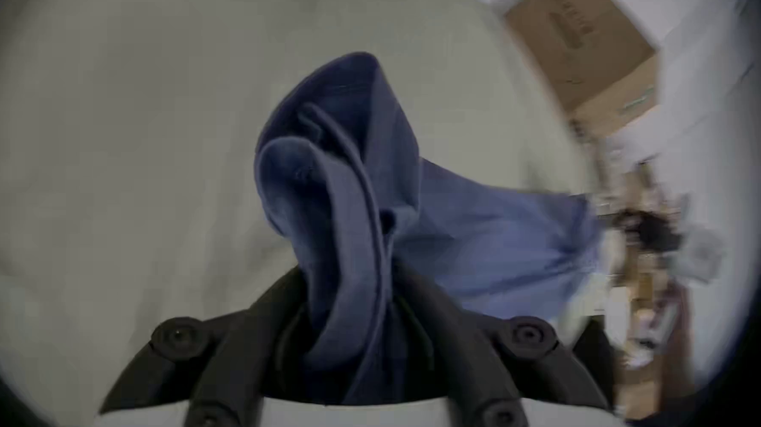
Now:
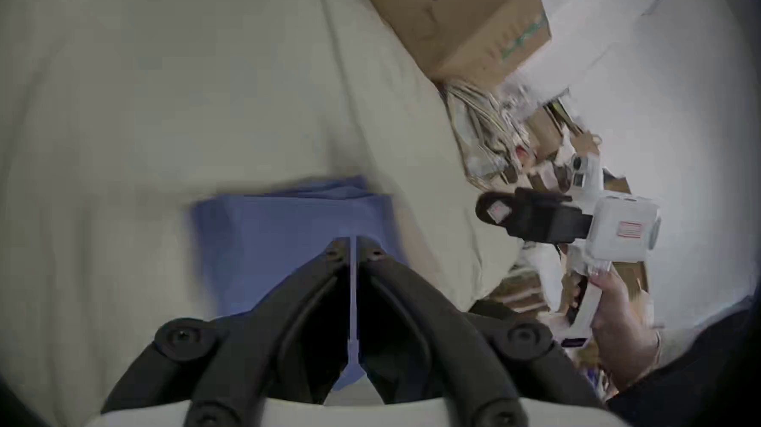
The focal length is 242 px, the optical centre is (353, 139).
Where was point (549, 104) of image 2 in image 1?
[642, 164]
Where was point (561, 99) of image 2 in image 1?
[652, 162]
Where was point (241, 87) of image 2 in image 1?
[486, 105]
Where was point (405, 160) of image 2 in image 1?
[562, 190]
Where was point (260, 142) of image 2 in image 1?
[505, 155]
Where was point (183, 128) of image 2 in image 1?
[466, 131]
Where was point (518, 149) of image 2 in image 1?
[612, 202]
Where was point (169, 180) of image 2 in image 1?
[467, 172]
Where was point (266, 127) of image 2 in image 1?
[505, 144]
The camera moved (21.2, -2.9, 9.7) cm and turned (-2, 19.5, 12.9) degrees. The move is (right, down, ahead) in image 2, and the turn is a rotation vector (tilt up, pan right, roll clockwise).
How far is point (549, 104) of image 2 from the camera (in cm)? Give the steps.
Same point in image 1: (642, 164)
Lens distortion: too large to triangulate
Depth ≈ 199.0 cm
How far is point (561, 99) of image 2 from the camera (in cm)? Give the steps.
Same point in image 1: (652, 162)
Lens distortion: too large to triangulate
Depth ≈ 214.7 cm
